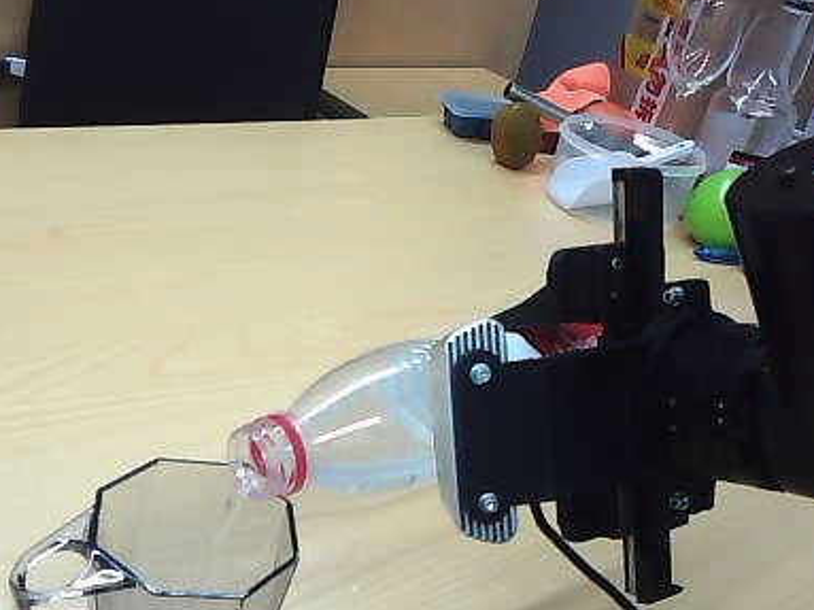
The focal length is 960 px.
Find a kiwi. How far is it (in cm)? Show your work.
Location: (526, 128)
Opposite edges: (516, 103), (516, 168)
Size in the image = 168 − 103 = 65 px
Actual size ≈ 7.1 cm
Distance from the camera = focal length × actual size ÷ size in the image = 960 × 7.1 ÷ 65 = 104.9 cm
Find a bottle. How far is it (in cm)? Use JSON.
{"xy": [355, 430], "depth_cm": 36.5}
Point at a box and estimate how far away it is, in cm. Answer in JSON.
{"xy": [696, 5], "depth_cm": 112.0}
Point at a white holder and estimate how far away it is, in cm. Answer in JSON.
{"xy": [621, 149], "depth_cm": 103.9}
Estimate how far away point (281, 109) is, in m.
1.38
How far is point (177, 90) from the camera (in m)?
1.39
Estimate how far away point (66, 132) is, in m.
0.93
